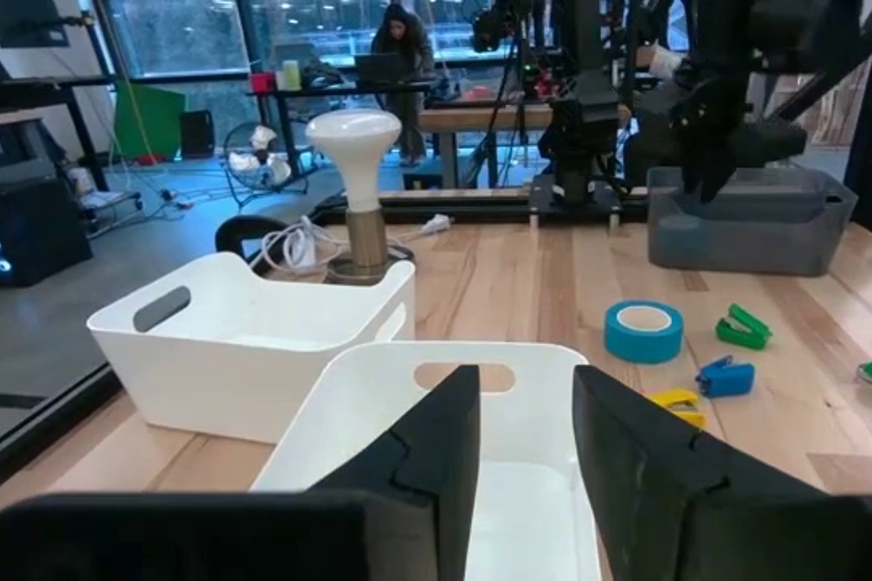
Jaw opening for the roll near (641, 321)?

Just about 0.059 m.

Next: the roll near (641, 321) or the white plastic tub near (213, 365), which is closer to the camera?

The white plastic tub, I think.

